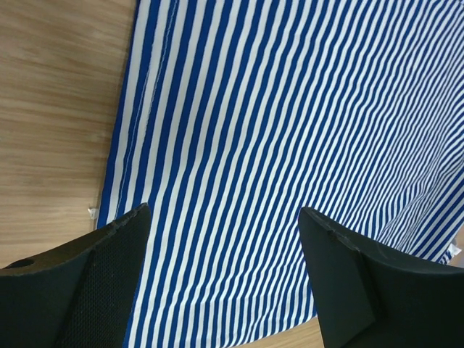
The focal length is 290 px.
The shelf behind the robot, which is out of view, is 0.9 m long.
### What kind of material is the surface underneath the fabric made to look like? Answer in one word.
Wood

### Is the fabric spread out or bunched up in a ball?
Spread out

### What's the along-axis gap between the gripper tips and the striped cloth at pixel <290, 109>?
0.086m

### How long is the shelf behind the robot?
0.9 m

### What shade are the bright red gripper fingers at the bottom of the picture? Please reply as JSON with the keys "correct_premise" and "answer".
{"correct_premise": false, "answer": "The gripper fingers are black, not bright red."}

